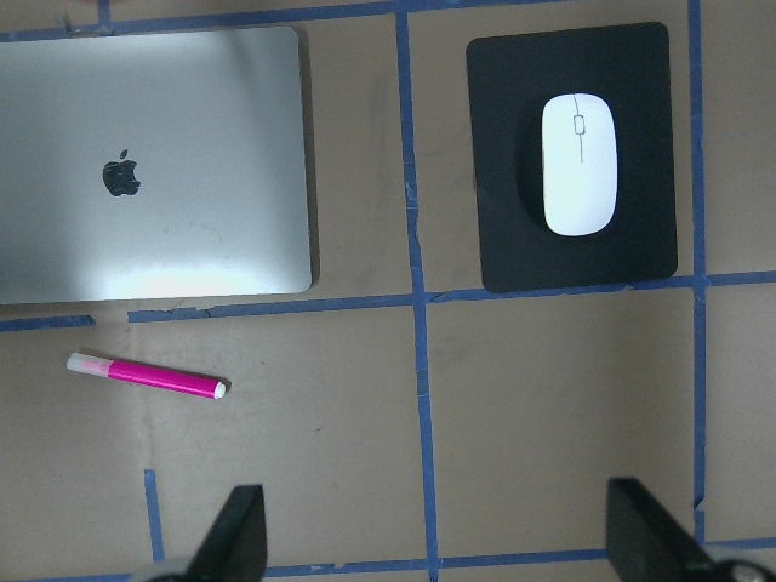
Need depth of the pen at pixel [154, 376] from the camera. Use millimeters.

around 481 millimeters

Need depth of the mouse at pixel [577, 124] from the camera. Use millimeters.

around 444 millimeters

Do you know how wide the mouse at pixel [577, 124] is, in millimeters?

around 59 millimeters

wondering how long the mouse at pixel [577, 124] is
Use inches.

around 4.5 inches

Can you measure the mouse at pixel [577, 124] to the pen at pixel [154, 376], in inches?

around 16.1 inches

